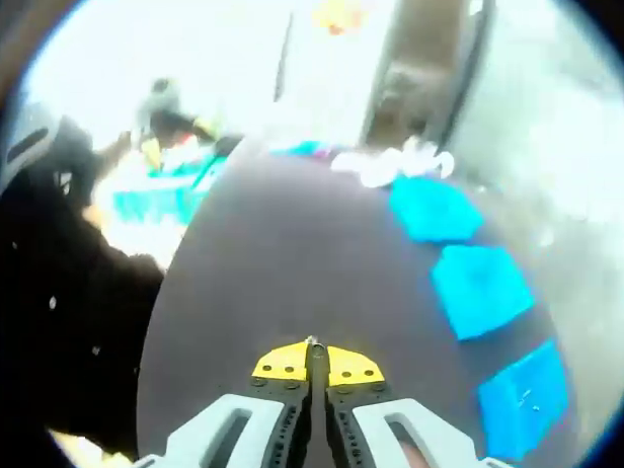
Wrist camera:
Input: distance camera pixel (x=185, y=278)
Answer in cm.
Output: Pixel (x=185, y=278) sits about 21cm away.
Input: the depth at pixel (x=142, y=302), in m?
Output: Roughly 0.26m from the viewpoint.
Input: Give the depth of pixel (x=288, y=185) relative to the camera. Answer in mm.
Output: It's about 381mm away.
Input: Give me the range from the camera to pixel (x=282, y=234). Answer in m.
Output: 0.29m or so.
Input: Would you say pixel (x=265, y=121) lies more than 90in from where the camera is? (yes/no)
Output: No
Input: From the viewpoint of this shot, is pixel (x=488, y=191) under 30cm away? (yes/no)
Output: No
